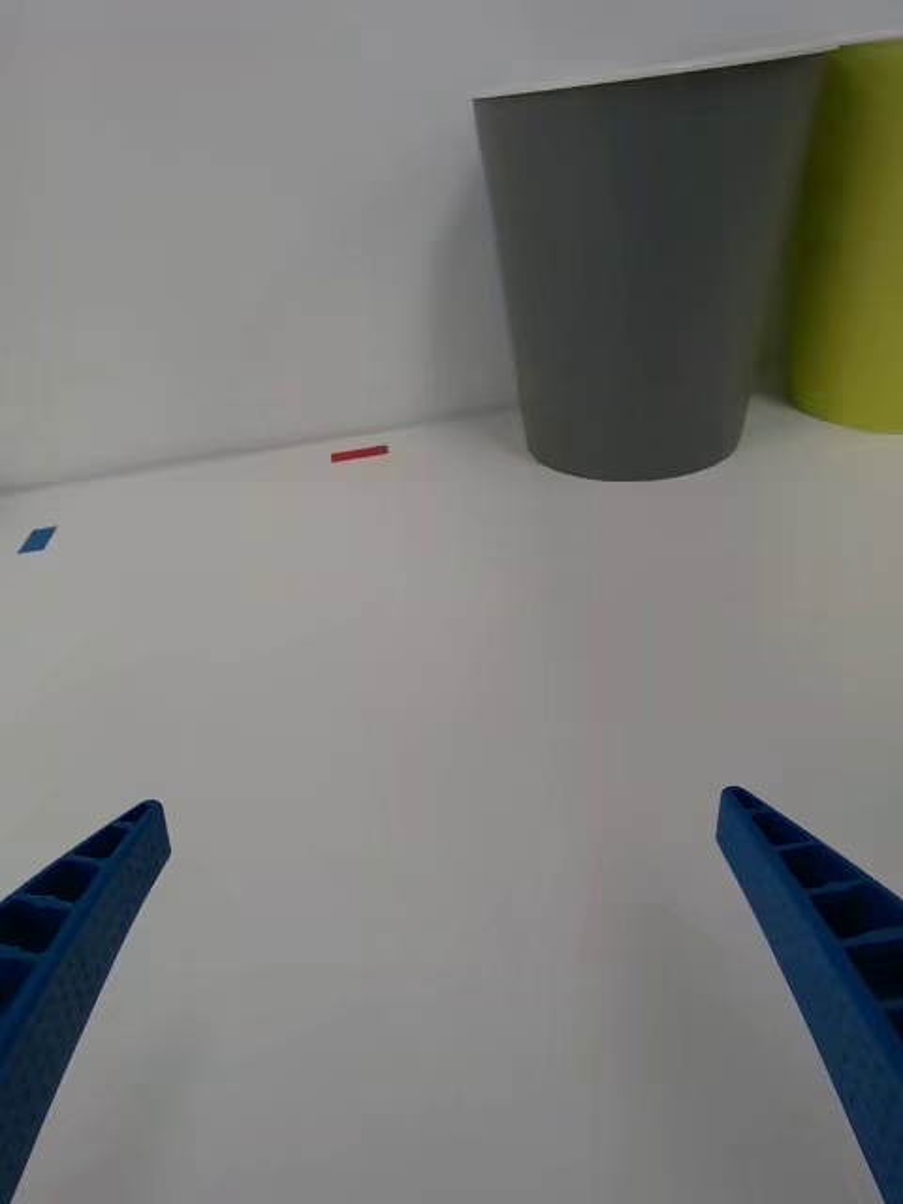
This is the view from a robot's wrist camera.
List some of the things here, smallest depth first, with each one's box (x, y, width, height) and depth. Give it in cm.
gray cup: [474, 55, 348, 425]; 40.4 cm
yellow-green cup: [788, 41, 115, 390]; 51.1 cm

